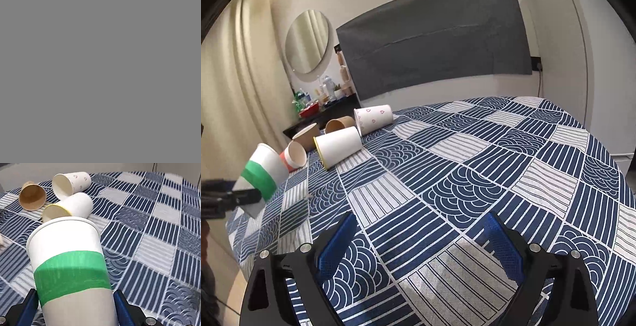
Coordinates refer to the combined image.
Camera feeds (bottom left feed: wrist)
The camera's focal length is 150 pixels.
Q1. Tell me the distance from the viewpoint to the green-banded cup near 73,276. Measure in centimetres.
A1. 9.4 cm.

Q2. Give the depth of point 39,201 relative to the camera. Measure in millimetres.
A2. 349 mm.

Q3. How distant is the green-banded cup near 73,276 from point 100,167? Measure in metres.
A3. 1.042 m.

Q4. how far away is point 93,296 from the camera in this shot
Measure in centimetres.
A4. 9.2 cm.

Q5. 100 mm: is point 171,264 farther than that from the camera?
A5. Yep.

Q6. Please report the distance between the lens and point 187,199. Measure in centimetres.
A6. 42.0 cm.

